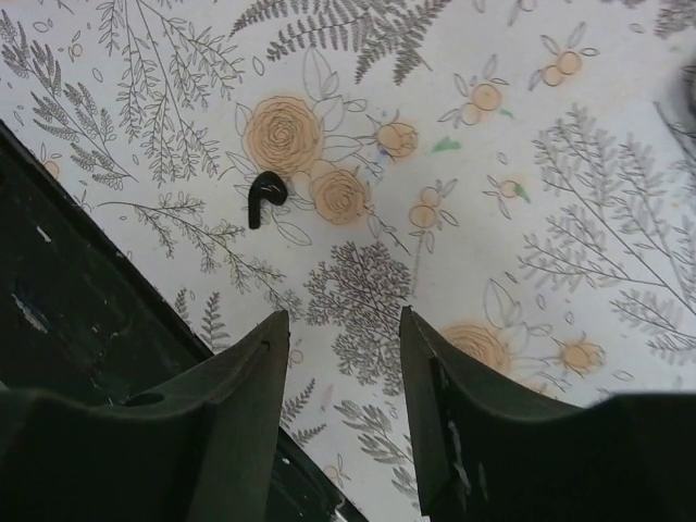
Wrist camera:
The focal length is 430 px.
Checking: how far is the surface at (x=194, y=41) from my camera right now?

212 mm

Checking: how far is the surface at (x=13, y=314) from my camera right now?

266 mm

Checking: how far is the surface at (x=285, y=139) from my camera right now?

214 mm

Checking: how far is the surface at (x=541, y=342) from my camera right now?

212 mm

